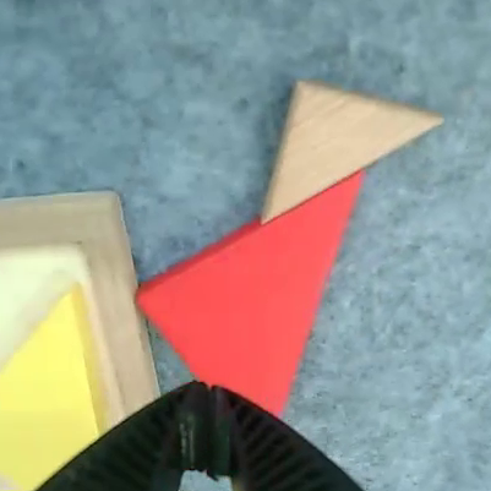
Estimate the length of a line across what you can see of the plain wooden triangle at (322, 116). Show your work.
Real size ≈ 2.5 cm
Edges: (303, 81), (354, 173)
Size in pixels = √((354 - 303)² + (173 - 81)²) = 105 px
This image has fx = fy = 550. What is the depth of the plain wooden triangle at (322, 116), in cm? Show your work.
Depth = focal length · real size / size in pixels = 550 · 2.5 / 105 = 13.1 cm
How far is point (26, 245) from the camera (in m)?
0.144
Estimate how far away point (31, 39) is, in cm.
12.8
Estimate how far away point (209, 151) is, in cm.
14.0
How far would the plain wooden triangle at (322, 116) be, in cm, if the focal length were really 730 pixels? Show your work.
Depth = focal length · real size / size in pixels = 730 · 2.5 / 105 = 17.4 cm
